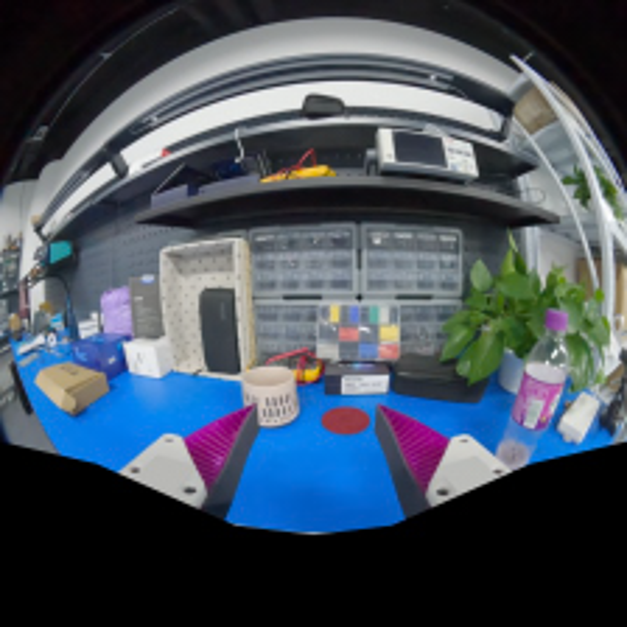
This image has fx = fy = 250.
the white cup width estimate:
9.0 cm
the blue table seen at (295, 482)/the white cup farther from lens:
the white cup
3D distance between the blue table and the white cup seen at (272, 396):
14.6 cm
